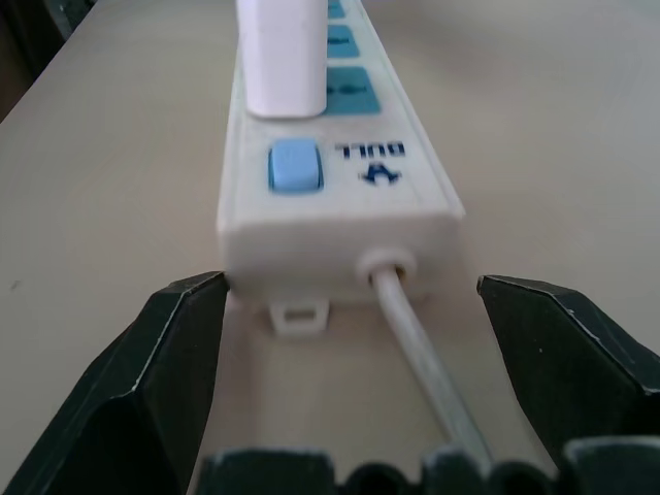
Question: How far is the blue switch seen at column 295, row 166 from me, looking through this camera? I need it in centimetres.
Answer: About 9.7 centimetres

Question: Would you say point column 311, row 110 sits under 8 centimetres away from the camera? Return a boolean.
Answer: False

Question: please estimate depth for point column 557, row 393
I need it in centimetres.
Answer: About 7.2 centimetres

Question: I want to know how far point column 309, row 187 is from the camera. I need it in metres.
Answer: About 0.095 metres

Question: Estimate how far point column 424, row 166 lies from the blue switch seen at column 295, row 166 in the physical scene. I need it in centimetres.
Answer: About 3.3 centimetres

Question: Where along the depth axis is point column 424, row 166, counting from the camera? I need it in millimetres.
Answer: About 103 millimetres

